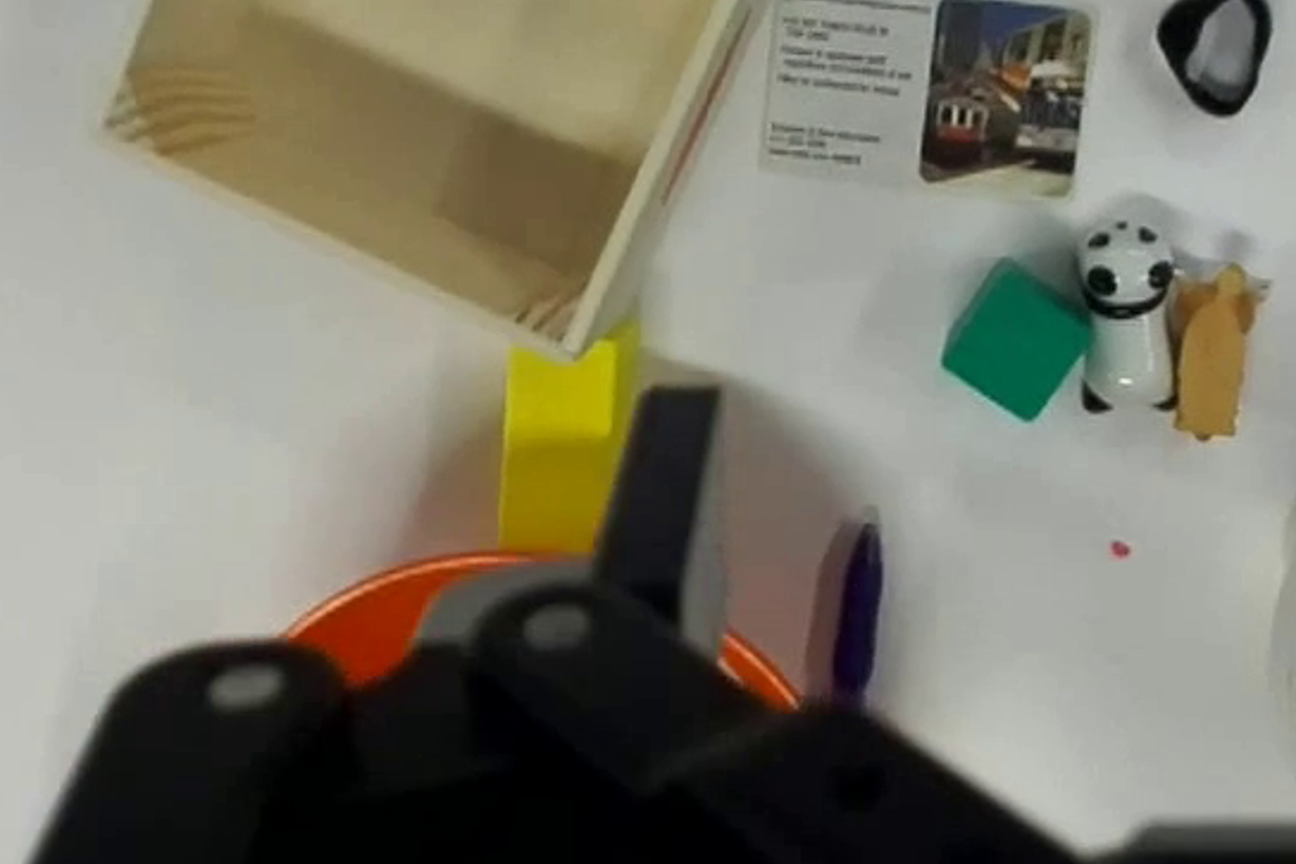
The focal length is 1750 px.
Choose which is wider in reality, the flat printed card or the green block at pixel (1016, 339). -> flat printed card
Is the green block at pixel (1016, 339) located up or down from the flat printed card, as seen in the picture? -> down
